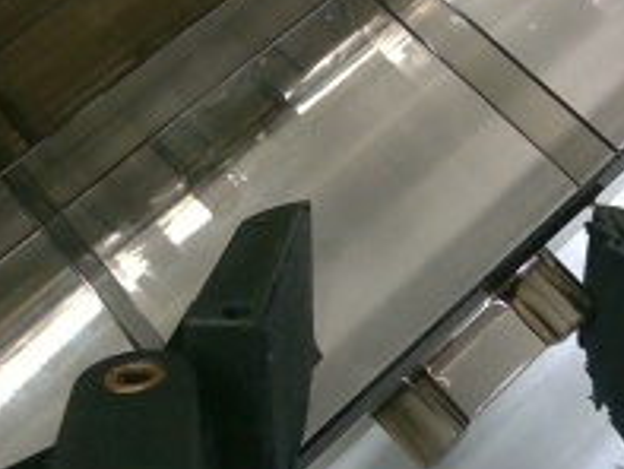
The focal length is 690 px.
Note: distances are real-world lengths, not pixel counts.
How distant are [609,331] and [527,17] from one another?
0.11 m

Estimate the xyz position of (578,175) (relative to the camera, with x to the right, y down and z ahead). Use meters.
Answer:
(0.059, -0.013, 0.147)

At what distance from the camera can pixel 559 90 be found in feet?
0.51

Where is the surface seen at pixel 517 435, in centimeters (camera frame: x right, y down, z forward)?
(4.1, 4.0, 13.1)

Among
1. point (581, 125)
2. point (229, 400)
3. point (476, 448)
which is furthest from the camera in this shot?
point (581, 125)

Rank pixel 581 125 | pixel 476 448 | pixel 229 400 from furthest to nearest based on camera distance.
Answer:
pixel 581 125 → pixel 476 448 → pixel 229 400

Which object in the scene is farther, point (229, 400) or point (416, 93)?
point (416, 93)

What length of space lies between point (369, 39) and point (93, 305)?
0.09 metres

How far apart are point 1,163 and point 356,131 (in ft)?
0.27

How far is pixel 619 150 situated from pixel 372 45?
65 millimetres

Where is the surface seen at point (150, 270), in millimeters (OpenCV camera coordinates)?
(-34, 8, 152)

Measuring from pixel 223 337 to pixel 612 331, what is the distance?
0.05 meters

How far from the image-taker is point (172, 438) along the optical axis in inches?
2.46

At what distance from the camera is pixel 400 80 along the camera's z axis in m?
0.17

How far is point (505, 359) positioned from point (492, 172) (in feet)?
0.25

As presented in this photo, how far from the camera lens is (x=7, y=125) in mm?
170

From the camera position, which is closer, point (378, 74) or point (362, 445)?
point (362, 445)

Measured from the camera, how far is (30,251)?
0.15 meters

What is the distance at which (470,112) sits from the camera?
15.9 cm

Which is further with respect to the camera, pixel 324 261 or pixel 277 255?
pixel 324 261

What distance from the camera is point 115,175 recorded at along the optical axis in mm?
160

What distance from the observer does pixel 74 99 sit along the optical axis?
0.17 meters

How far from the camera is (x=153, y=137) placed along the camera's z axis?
0.16m
